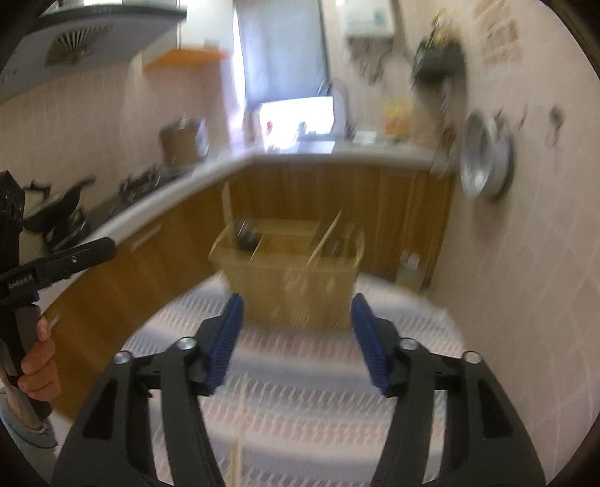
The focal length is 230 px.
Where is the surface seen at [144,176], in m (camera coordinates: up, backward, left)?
(0.305, -0.840, 0.697)

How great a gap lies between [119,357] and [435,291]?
132.3 centimetres

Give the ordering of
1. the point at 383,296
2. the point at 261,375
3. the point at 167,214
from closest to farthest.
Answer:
the point at 261,375
the point at 383,296
the point at 167,214

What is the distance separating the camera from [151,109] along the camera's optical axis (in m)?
1.013

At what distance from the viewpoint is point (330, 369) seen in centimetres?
28.2

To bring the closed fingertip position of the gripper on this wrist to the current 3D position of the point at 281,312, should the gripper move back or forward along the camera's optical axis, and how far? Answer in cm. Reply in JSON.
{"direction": "forward", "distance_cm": 18.7}

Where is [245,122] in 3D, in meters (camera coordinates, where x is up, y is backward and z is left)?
(0.821, -1.380, 0.361)

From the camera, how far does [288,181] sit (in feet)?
3.920

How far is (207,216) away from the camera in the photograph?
928mm

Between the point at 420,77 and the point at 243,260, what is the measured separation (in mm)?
1203

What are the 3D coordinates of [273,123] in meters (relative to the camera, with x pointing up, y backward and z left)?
(0.937, -1.626, 0.200)

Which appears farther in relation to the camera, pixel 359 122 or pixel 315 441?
pixel 359 122

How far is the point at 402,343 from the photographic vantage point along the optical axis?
2.97 inches

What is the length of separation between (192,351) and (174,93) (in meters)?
1.678

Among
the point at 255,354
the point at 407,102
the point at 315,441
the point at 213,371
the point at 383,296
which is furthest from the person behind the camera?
the point at 407,102

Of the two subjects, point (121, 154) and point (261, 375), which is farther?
point (121, 154)

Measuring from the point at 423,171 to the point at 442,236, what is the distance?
0.376 meters

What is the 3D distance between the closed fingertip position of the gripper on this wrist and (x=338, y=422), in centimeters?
20.8

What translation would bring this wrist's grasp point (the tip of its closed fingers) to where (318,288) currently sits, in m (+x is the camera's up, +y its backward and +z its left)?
(-0.017, -0.144, -0.022)

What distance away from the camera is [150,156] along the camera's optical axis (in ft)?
3.667

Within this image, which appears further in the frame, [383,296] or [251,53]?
[251,53]

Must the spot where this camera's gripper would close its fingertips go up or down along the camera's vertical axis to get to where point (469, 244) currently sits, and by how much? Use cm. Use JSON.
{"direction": "up", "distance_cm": 3.6}

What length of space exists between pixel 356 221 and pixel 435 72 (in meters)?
0.862

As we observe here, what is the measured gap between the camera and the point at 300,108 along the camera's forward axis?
59.27 inches

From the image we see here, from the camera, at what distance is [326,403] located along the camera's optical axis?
0.794 ft

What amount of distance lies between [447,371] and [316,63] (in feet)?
5.740

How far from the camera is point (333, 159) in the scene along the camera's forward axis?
3.428 feet
